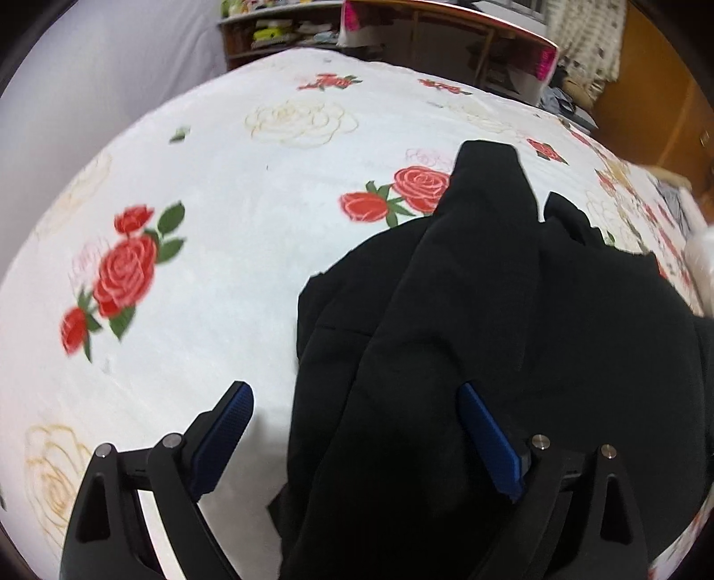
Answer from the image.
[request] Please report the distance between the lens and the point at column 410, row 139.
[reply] ~0.340 m
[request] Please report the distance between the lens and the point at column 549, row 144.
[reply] ~0.438 m
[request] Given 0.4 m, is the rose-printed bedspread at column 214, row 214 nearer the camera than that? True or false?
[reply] true
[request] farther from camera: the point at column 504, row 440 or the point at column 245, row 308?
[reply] the point at column 245, row 308
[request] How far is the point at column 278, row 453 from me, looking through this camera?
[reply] ~0.148 m
